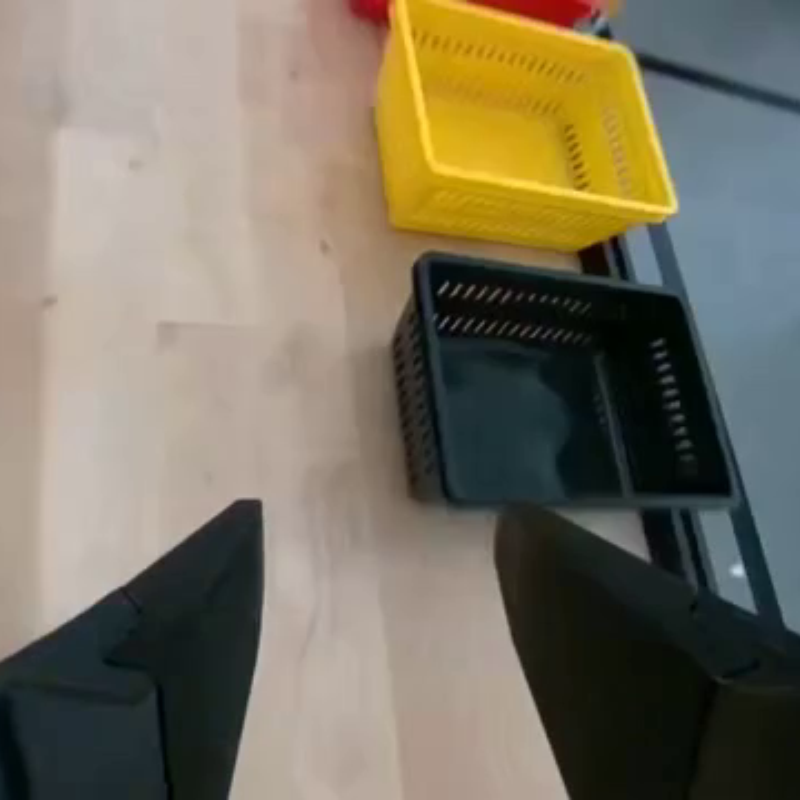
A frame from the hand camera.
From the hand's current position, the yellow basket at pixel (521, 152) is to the right.
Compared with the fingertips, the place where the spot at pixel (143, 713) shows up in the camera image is lower.
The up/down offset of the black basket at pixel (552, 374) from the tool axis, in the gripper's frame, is 64 mm down.
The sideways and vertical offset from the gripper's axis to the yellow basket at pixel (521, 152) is 115 mm to the right and 46 mm up.
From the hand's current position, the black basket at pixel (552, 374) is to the right.
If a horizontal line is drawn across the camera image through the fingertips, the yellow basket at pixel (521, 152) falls above it.
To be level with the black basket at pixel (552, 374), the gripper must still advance 268 mm.
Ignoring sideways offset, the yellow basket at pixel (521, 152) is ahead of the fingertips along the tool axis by 361 mm.
